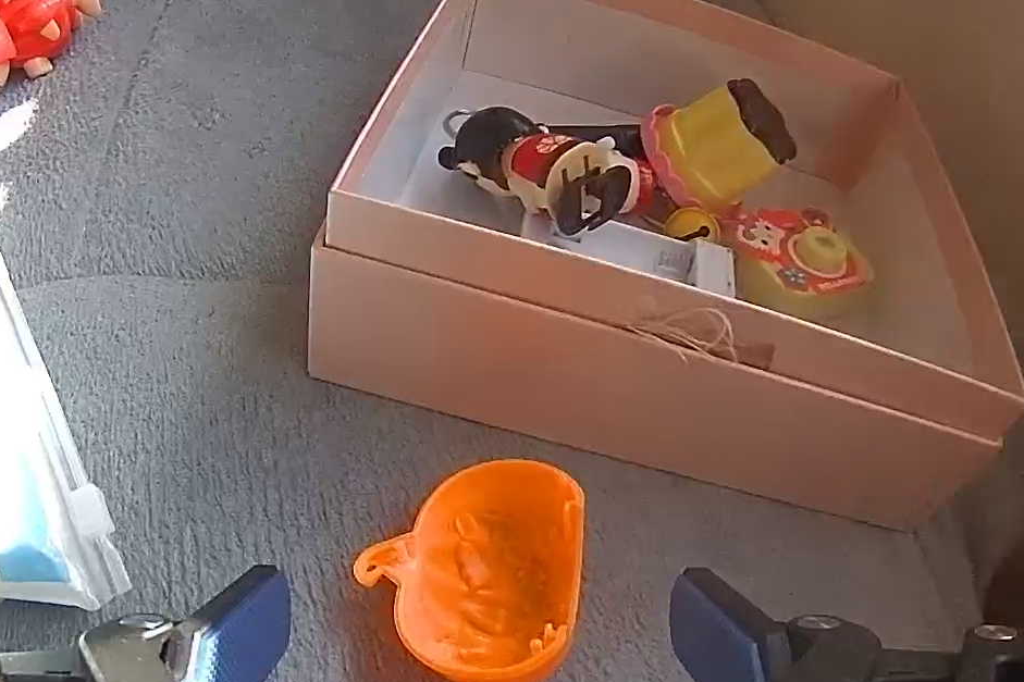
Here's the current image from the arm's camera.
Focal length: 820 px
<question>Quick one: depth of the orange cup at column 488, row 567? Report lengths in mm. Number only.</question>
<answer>191</answer>
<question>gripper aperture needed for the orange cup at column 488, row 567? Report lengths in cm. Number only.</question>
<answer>5.3</answer>
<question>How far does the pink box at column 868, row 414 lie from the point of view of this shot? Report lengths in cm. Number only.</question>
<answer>20.0</answer>
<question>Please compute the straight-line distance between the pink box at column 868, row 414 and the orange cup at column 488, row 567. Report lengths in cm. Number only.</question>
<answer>10.9</answer>
